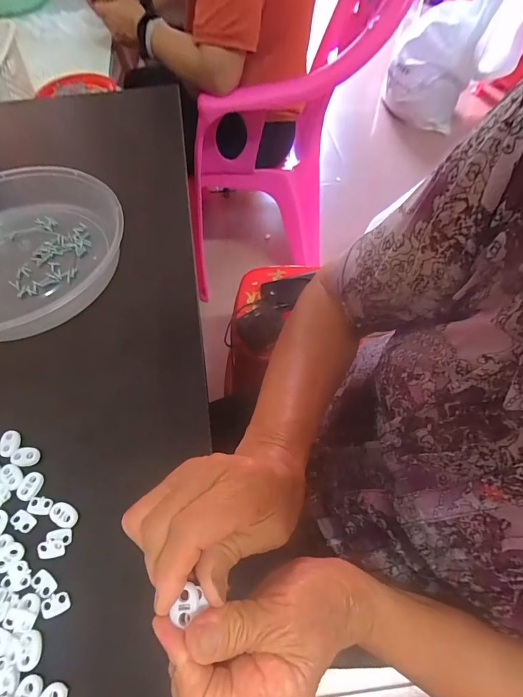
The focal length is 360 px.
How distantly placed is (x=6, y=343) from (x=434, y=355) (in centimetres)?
37.3

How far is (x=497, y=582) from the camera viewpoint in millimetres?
208

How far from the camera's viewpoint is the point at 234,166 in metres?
1.090

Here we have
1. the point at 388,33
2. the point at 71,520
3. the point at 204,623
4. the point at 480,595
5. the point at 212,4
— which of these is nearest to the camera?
the point at 204,623

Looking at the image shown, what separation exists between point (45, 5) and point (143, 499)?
5.424ft

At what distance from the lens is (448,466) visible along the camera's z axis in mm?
239

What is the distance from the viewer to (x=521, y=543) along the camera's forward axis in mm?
202

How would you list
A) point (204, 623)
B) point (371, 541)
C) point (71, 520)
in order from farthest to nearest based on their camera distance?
point (371, 541) → point (71, 520) → point (204, 623)

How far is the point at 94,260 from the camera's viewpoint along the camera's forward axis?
16.13 inches

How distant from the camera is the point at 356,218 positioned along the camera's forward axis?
200.3cm

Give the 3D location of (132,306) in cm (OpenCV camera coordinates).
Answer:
(-14.0, -3.9, 38.7)

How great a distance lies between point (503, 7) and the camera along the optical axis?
180.2cm

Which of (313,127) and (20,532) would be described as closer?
(20,532)

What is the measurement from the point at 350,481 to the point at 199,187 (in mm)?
1022

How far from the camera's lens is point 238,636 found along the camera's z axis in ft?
0.507

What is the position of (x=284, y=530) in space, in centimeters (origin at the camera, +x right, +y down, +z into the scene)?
(1.2, 10.2, 18.4)

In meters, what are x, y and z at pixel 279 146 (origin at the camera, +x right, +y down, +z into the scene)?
(0.041, -0.549, 1.122)

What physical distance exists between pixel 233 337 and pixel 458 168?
540 mm

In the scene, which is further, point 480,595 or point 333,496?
point 333,496

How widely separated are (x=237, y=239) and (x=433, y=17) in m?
1.321

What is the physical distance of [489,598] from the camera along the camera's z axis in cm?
21.4

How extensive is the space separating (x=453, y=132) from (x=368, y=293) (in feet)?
7.499

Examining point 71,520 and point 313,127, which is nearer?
point 71,520
